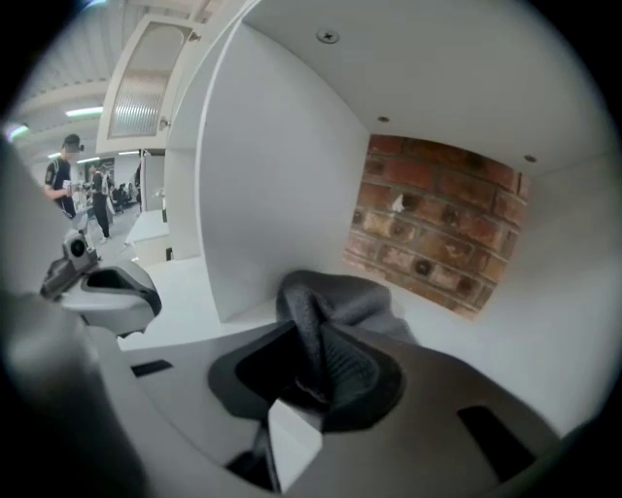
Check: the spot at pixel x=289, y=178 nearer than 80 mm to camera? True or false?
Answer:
false
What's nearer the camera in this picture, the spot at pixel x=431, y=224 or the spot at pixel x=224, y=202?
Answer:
It's the spot at pixel x=224, y=202.
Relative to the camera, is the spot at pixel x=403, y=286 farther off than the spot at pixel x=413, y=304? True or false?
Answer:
true
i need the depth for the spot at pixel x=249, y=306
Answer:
About 134 mm.
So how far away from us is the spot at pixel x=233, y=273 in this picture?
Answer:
The camera is 107 mm from the spot at pixel x=233, y=273.
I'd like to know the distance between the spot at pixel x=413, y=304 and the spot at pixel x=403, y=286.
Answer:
Straight line: 125 mm.
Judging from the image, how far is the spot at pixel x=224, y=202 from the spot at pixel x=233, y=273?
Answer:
approx 55 mm
